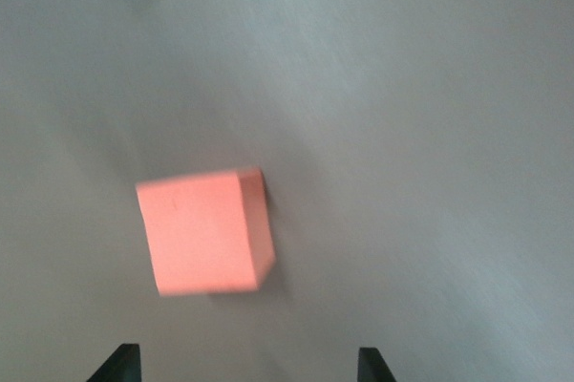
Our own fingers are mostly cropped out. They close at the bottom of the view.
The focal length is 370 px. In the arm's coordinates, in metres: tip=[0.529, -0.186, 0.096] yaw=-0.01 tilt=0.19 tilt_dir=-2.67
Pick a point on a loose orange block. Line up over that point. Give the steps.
Loose orange block: at (204, 235)
Going straight down, the gripper lands at: (283, 288)
Error right in the picture ≈ -0.034 m
Error up in the picture ≈ 0.051 m
Picture right, in the arm's axes = (cos(yaw), sin(yaw)) = (cos(-0.01), sin(-0.01)) = (1.000, -0.010)
Picture up, in the arm's axes = (-sin(yaw), cos(yaw)) = (0.010, 1.000)
Move = error right × picture right + error up × picture up = -0.034 × (1.000, -0.010) + 0.051 × (0.010, 1.000) = (-0.033, 0.051) m
Goal = tip + move = (0.529, -0.186) + (-0.033, 0.051) = (0.496, -0.135) m
Distance to move = √((-0.033)² + 0.051²) = 0.061 m
Lined up to begin with (within 0.02 m)? 0.061 ≥ 0.02, so no
